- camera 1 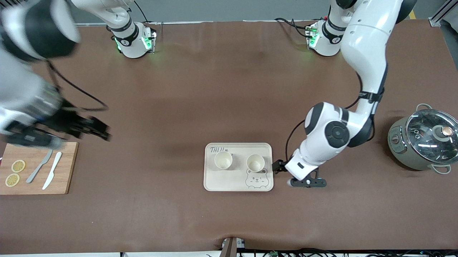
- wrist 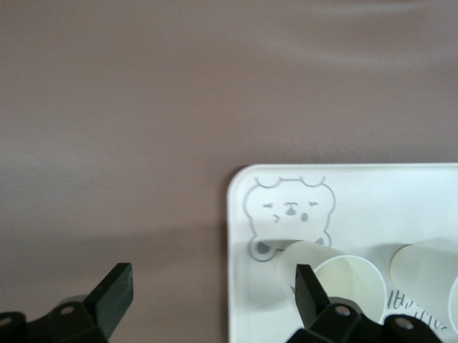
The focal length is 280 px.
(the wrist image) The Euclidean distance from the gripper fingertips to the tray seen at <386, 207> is 24 cm.
